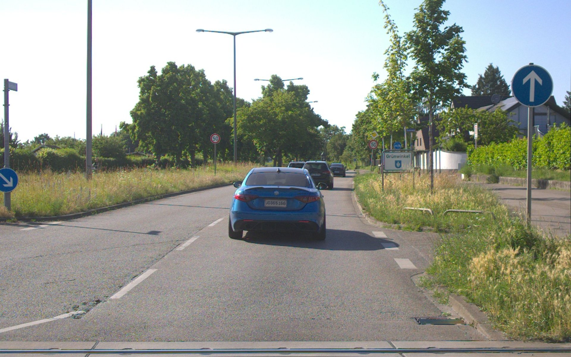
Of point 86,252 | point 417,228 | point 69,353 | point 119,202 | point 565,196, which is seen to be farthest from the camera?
point 565,196

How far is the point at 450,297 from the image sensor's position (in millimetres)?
11919

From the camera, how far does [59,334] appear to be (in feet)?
30.7

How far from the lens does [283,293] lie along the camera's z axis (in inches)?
488

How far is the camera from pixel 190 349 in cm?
876

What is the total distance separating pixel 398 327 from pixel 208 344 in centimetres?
209

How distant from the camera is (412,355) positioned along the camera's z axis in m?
8.65

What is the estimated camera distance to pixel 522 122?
78.8m

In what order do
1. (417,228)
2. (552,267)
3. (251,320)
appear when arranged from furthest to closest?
(417,228), (552,267), (251,320)

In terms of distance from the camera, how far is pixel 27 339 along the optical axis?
9.13 meters

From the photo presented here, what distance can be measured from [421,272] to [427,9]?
14.0 m

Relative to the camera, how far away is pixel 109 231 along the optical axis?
21.6m

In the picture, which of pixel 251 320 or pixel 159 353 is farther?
pixel 251 320

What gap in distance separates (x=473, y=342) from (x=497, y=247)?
4.30 m

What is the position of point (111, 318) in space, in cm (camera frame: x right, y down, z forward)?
(-172, 143, 1023)

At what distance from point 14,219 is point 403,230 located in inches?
365

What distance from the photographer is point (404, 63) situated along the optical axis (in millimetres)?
36520

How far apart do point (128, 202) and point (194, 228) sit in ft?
32.8

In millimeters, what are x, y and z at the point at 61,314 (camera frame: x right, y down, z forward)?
(-2301, 1436, 10564)

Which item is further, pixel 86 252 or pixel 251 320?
pixel 86 252

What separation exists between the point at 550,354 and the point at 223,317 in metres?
3.37

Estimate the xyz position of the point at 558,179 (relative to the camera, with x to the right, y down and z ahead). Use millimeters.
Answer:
(10761, 196, 39914)

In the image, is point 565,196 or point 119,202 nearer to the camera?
point 119,202
